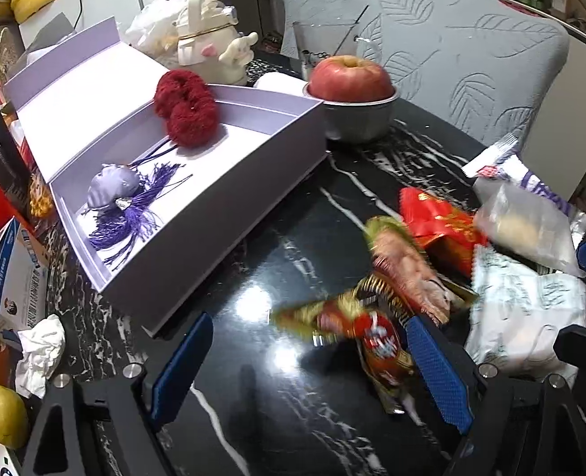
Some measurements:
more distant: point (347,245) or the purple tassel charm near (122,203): The purple tassel charm near (122,203).
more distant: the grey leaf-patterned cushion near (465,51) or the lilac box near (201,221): The grey leaf-patterned cushion.
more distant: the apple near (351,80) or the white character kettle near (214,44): The white character kettle.
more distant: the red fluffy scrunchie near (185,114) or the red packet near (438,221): The red fluffy scrunchie.
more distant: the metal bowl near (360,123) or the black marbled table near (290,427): The metal bowl.
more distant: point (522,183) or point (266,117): Point (266,117).
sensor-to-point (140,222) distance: 224 mm.
